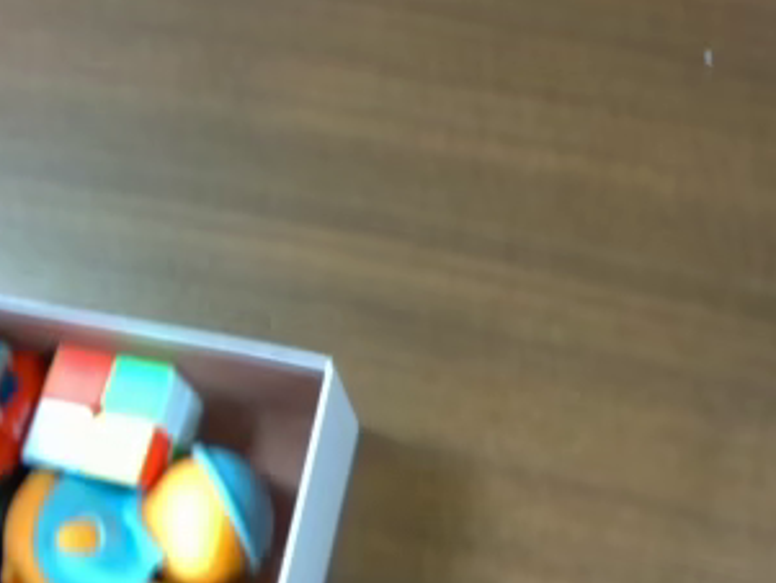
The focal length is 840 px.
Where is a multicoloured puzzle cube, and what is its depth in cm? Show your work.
Pixel: (119, 408)
Endpoints: (42, 401), (191, 434)
Size in pixels = √((191 - 42)² + (434 - 401)²) = 153 px
Physical size ≈ 5.9 cm
Depth = focal length · physical size / size in pixels = 840 · 5.9 / 153 = 32.4 cm
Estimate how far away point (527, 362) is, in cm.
38.6
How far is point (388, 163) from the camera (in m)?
0.42
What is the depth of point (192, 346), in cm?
30.6
